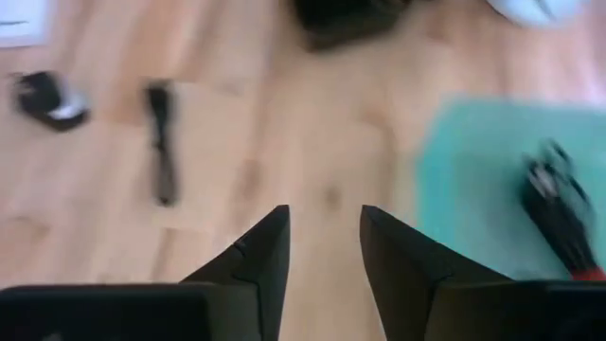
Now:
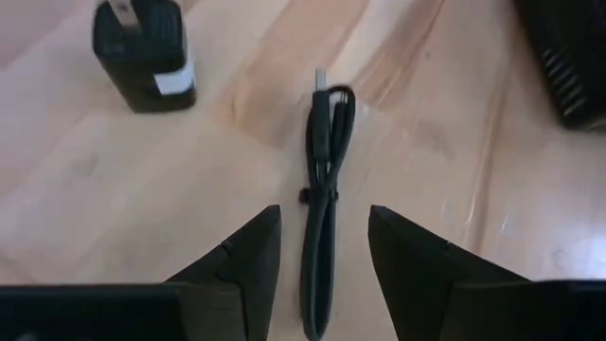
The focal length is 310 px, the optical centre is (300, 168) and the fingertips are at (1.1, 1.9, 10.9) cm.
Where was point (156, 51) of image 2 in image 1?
[44, 101]
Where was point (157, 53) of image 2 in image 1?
[45, 101]
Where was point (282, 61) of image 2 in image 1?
[134, 73]
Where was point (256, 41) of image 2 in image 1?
[115, 67]
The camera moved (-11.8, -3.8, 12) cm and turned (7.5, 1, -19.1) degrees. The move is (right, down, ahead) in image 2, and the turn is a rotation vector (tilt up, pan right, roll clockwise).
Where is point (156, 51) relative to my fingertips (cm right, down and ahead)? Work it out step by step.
In image 1: (44, 101)
Lens distortion: too large to triangulate
Depth by eye ≈ 11.6 cm
Right of the camera = (x − centre x) × depth / focal length = (156 − 300) × 11.6 / 310 = -5.4 cm
Down from the camera = (y − centre y) × depth / focal length = (51 − 168) × 11.6 / 310 = -4.4 cm
Offset = (right, down, depth) − fingertips = (-5.4, -4.4, 11.6) − (1.1, 1.9, 10.9) = (-6.5, -6.3, 0.7) cm
Between the fingers? no
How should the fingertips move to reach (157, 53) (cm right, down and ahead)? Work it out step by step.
In image 1: (45, 101)
Lens distortion: too large to triangulate
Depth by eye ≈ 11.6 cm
Right of the camera = (x − centre x) × depth / focal length = (157 − 300) × 11.6 / 310 = -5.4 cm
Down from the camera = (y − centre y) × depth / focal length = (53 − 168) × 11.6 / 310 = -4.3 cm
Offset = (right, down, depth) − fingertips = (-5.4, -4.3, 11.6) − (1.1, 1.9, 10.9) = (-6.5, -6.2, 0.7) cm
Between the fingers? no
